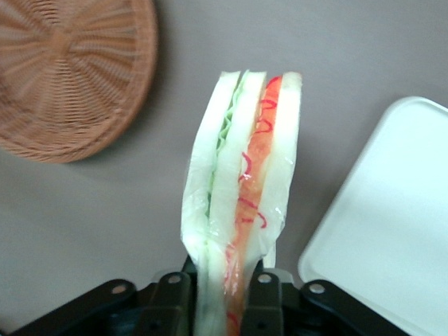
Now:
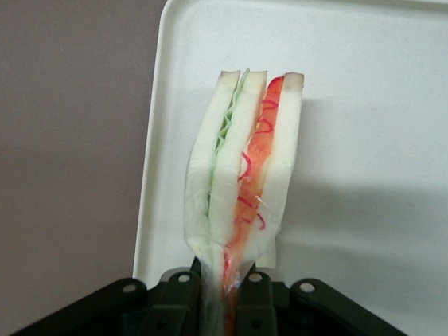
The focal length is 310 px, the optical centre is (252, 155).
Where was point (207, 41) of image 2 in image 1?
[405, 130]
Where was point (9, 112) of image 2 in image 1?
hidden
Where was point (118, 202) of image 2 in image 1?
[309, 201]
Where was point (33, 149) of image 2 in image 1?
hidden
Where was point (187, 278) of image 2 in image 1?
on the gripper
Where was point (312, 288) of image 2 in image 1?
on the gripper
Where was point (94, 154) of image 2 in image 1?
[304, 169]
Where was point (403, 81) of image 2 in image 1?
out of view
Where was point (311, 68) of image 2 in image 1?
out of view
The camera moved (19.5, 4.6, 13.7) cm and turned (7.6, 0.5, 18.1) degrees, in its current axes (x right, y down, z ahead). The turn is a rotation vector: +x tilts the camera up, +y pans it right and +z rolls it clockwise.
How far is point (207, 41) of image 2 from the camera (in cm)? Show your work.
Match in image 1: (405, 130)
Lens distortion: small
Corrected for the turn = (405, 130) rotated by (-7.6, -0.5, -18.1) degrees = (391, 125)
Shift in x = 391 − 207 = 184 px
Pixels from centre = 391 − 252 = 139 px
Depth = (focal length × move right − pixels from centre × move ahead) ÷ shift = (310 × 19.5 − 139 × 13.7) ÷ 184 = (6045 − 1904.3) ÷ 184 = 4140.7 ÷ 184 = 22.5 cm
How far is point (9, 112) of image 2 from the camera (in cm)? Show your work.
Match in image 1: hidden, so can't triangulate
Estimated depth ≈ 24.5 cm
